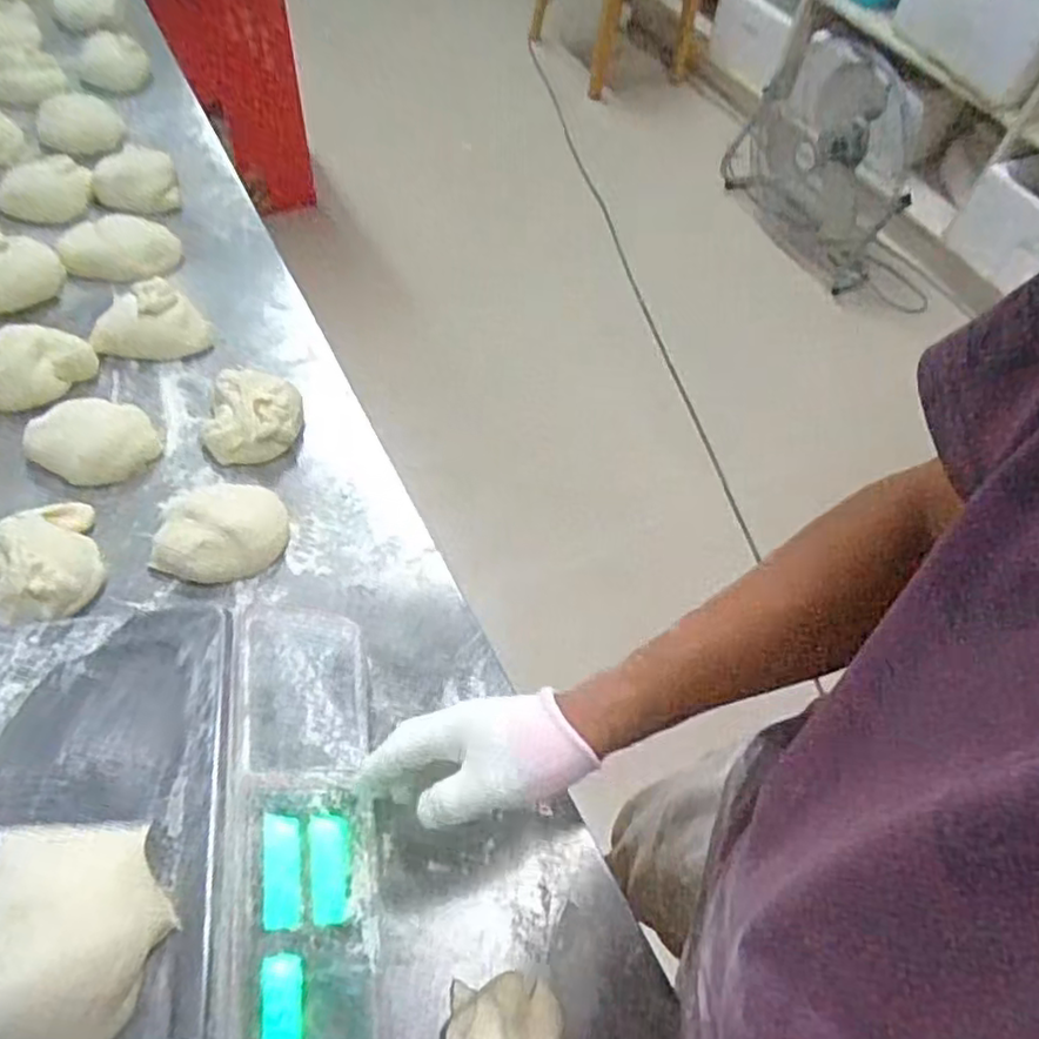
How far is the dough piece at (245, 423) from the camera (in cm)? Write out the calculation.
Edge pixels: (201, 426), (304, 426)
True span ≈ 10.4 cm
Span in pixels = 304 − 201 = 103 px
Focal length ≈ 760 px
Distance = focal length × true span / span in pixels = 760 × 10.4 / 103 = 76.7 cm
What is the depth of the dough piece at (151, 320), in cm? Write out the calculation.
Edge pixels: (90, 334), (213, 334)
True span ≈ 13.6 cm
Span in pixels = 213 − 90 = 123 px
Distance = focal length × true span / span in pixels = 760 × 13.6 / 123 = 84.0 cm
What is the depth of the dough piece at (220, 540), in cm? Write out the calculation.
Edge pixels: (153, 537), (290, 537)
True span ≈ 12.6 cm
Span in pixels = 290 − 153 = 137 px
Distance = focal length × true span / span in pixels = 760 × 12.6 / 137 = 69.9 cm
